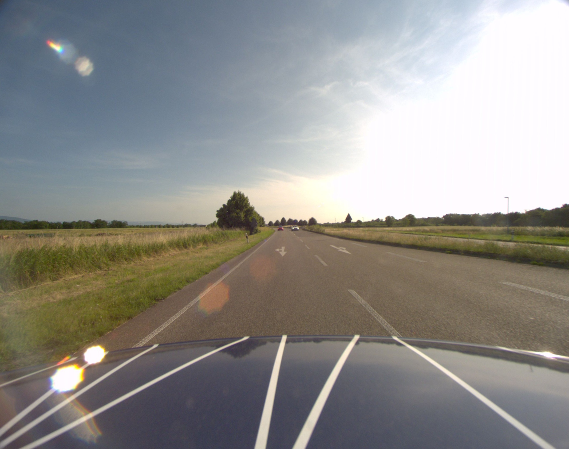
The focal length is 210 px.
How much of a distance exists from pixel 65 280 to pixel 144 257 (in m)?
4.04

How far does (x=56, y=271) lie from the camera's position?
6850 millimetres

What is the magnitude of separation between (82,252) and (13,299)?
8.29 feet

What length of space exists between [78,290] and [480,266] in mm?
12930

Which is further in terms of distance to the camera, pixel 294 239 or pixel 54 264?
pixel 294 239

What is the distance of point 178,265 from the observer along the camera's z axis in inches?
368

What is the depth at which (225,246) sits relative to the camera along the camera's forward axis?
1815cm

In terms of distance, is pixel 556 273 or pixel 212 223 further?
pixel 212 223

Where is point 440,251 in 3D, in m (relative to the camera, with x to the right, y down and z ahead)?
(7.86, 1.34, 10.73)

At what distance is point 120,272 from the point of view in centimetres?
877

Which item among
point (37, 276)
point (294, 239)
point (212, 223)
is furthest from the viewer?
point (212, 223)

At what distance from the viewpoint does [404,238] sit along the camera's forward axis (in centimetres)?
1612

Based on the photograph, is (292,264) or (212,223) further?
(212,223)

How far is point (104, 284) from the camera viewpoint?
268 inches

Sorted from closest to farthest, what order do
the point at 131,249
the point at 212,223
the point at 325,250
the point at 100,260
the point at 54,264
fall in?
1. the point at 54,264
2. the point at 100,260
3. the point at 131,249
4. the point at 325,250
5. the point at 212,223

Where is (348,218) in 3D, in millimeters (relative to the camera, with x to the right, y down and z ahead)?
(6788, -633, 22896)

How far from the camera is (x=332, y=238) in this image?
23605mm

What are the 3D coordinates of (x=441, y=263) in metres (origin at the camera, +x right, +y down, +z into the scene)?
(6.10, 1.52, 8.27)

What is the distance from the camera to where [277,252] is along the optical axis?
13.5 meters

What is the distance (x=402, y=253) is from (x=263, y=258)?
7459mm

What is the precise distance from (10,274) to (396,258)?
43.4 feet

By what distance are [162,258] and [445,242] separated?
1670 cm

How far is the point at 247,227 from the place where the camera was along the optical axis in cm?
4344
